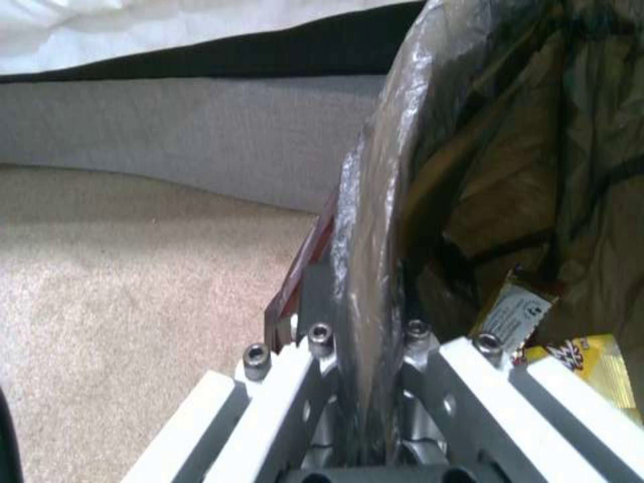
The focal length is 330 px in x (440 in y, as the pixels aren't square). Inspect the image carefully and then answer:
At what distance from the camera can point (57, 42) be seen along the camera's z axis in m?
0.412

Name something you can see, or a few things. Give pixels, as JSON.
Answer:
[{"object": "wrapper", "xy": [591, 362]}]
